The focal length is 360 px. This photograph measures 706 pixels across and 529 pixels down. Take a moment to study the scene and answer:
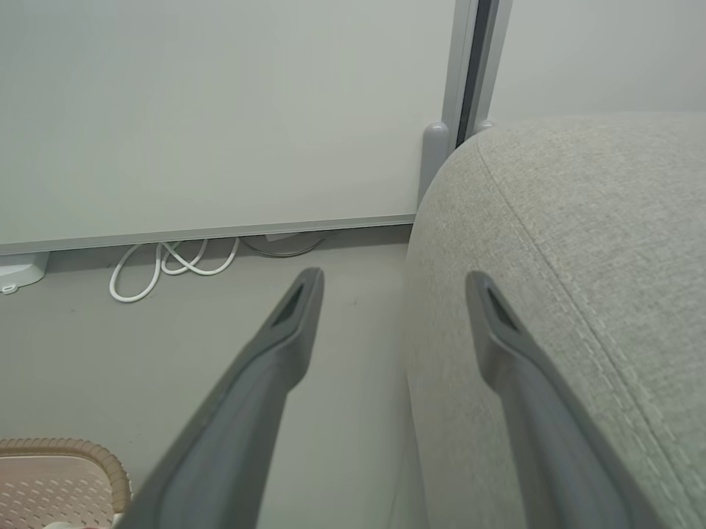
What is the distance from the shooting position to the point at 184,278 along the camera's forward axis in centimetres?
64.2

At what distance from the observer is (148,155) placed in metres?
0.52

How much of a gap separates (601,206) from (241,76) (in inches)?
17.57

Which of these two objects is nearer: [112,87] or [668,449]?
[668,449]

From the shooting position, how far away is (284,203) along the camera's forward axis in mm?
588

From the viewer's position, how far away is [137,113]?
0.48m

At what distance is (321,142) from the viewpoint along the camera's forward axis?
525 millimetres

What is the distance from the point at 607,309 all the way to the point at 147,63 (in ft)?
1.74

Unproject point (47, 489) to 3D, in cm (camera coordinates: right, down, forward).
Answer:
(-24.9, 18.4, 30.8)

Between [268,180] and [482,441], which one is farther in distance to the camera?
[268,180]

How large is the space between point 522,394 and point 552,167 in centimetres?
17.4

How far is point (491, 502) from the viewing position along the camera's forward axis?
141 mm

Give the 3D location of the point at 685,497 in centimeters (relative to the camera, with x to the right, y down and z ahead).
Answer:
(8.7, 6.2, 8.1)

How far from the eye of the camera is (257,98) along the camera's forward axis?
479mm

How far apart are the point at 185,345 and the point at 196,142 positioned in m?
0.28

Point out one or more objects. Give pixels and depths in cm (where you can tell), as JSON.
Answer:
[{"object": "looped white cord", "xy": [164, 265]}, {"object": "small white box", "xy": [6, 272], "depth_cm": 62.4}]

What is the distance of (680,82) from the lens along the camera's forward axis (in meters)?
0.48

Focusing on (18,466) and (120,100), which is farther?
(120,100)
